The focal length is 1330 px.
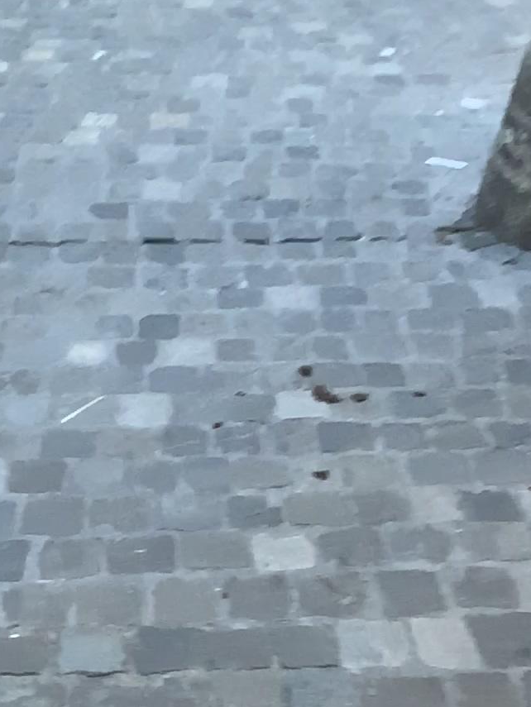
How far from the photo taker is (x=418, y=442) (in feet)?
7.17

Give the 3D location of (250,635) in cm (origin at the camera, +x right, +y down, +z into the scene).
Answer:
(-2, 38, 178)

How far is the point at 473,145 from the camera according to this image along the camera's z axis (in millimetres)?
3265

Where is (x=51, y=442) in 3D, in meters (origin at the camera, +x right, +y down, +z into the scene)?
(-0.35, 0.15, 2.16)

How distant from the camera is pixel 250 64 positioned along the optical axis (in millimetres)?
3666

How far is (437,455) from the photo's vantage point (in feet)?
7.07

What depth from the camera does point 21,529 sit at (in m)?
1.96

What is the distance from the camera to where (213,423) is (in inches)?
87.3

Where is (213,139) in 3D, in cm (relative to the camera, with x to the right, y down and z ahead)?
(-13, -53, 325)

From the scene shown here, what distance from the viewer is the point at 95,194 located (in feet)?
9.76

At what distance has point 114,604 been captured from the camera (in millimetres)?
1827

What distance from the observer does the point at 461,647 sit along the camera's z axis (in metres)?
1.77
